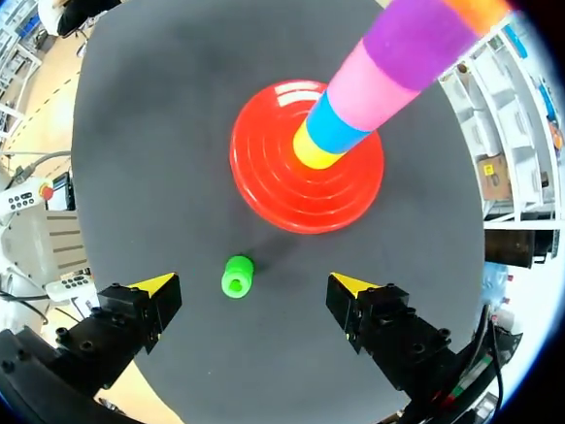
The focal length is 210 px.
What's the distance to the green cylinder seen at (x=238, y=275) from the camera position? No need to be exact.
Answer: ~152 mm.
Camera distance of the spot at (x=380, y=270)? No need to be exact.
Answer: ~223 mm.
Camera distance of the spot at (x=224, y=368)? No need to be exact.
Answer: ~196 mm.
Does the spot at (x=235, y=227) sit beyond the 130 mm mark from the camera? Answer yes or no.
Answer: Yes.
